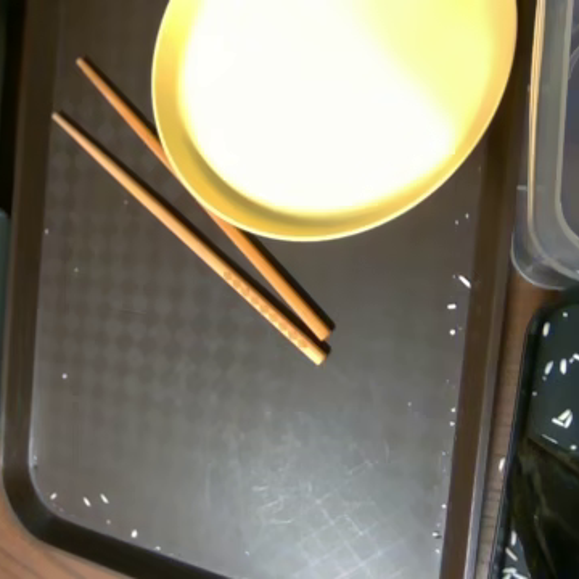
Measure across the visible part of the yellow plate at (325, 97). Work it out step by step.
Real span ≈ 17.5 cm
Opposite edges: (156, 120), (489, 120)
Apparent span = 489 - 156 = 333 px
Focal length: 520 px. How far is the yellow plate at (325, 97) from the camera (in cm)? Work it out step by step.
Distance = focal length · real span / apparent span = 520 · 17.5 / 333 = 27.3 cm
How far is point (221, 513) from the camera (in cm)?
30.5
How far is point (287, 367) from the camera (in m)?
0.288
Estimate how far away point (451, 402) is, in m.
0.253
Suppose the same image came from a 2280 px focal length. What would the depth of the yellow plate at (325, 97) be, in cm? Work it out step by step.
Distance = focal length · real span / apparent span = 2280 · 17.5 / 333 = 119.8 cm
